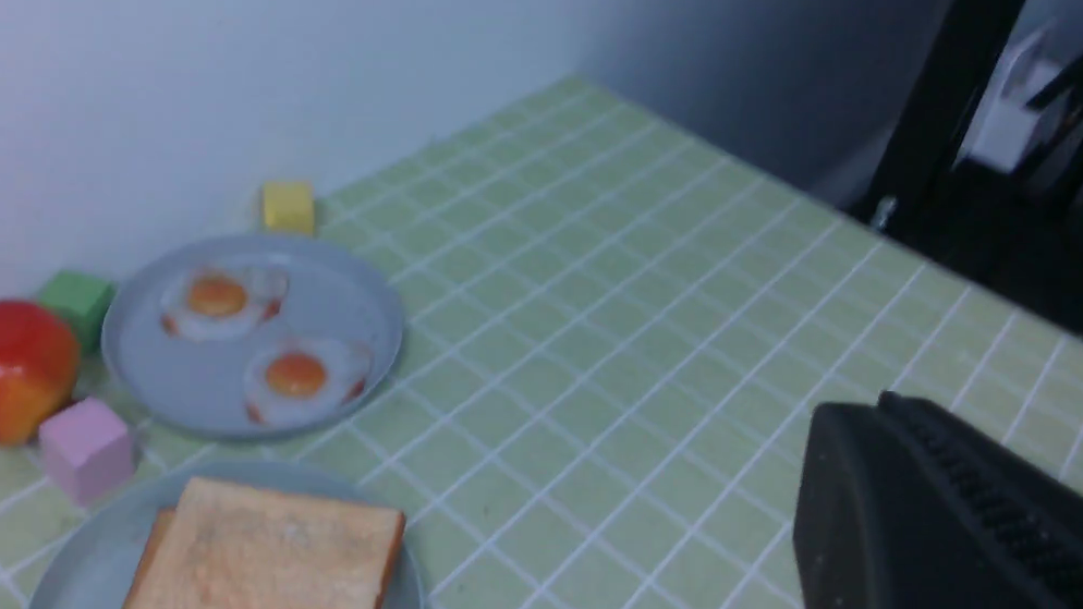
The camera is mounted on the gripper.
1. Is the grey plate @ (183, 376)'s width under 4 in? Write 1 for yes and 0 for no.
0
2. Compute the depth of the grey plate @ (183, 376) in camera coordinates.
roughly 61.6 cm
